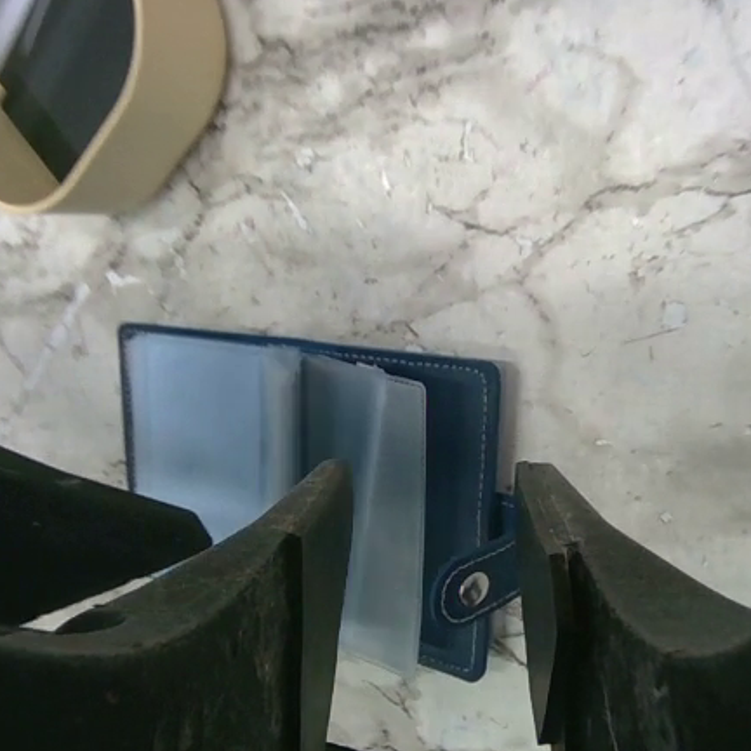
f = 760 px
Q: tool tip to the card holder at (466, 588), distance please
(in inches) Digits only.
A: 2.6
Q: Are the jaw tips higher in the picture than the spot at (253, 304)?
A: no
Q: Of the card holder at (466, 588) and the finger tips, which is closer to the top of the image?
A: the finger tips
